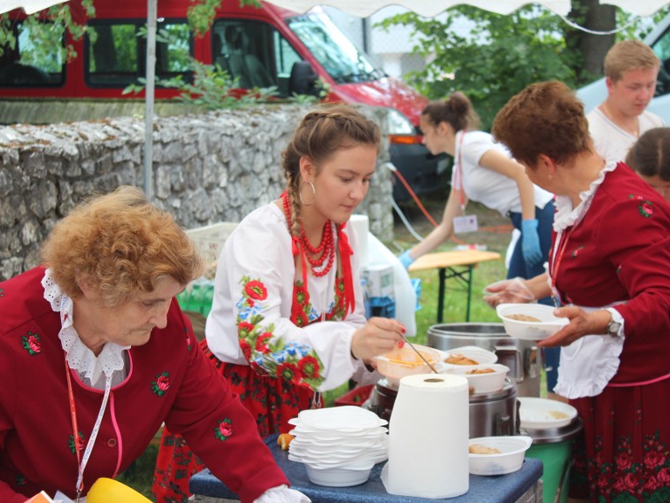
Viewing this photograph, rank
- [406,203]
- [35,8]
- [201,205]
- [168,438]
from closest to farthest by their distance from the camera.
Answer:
[168,438] → [35,8] → [201,205] → [406,203]

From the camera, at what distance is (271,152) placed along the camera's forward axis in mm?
7702

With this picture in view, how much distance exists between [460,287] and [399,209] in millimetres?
2351

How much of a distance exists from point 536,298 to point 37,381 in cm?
204

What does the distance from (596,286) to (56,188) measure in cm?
298

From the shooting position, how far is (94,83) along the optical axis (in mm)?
9082

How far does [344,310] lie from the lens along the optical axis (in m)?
2.82

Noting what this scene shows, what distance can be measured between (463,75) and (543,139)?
8251 millimetres

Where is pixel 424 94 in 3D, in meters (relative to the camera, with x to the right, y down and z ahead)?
(1.03, -1.80, 11.20)

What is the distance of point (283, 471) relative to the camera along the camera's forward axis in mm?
2340

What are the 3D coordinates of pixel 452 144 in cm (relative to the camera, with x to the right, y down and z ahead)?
(66, -60, 546)

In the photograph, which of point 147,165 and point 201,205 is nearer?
point 147,165

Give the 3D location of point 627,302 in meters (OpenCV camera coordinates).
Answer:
(0.84, 0.15, 2.80)

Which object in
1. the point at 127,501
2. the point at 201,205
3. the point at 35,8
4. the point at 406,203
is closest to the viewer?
the point at 127,501

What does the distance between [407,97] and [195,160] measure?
12.9ft

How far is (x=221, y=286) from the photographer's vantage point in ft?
8.78

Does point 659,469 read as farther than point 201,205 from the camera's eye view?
No

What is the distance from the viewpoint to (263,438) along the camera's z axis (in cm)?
266

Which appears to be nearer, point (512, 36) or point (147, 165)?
point (147, 165)

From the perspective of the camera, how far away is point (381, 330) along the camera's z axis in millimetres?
2398

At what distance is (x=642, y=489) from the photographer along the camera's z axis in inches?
116

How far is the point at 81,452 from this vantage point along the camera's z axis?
200 cm

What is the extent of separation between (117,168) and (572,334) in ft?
11.0
